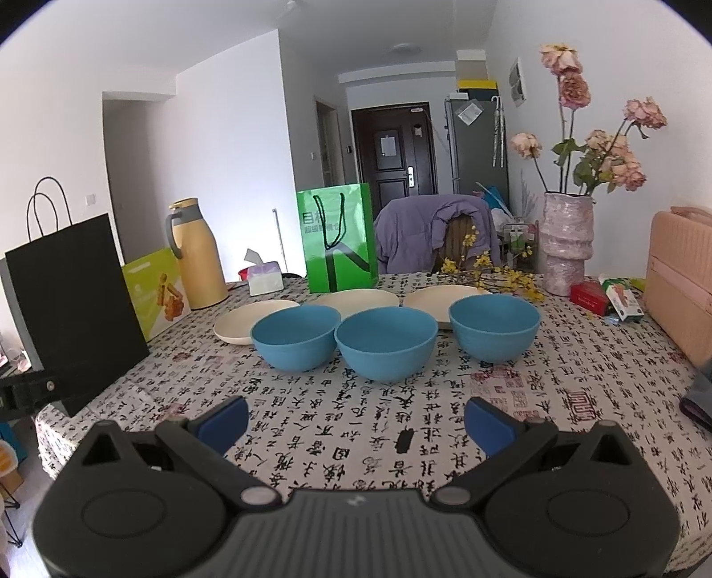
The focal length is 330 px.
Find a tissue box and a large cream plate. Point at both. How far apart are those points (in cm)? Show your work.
Tissue box: at (263, 278), depth ≈ 93.3 cm
Large cream plate: at (349, 302), depth ≈ 80.4 cm
Gap across the image ≈ 26.8 cm
Depth gap = 93.3 - 80.4 = 12.9 cm
Total distance = sqrt(gap across the image^2 + depth gap^2) = sqrt(26.8^2 + 12.9^2) = 29.7 cm
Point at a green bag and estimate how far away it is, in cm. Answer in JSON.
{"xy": [334, 215], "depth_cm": 80.6}
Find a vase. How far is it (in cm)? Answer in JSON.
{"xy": [567, 229], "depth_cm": 62.3}
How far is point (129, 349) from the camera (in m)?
0.603
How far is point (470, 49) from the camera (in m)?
2.789
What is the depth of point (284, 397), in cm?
48.0
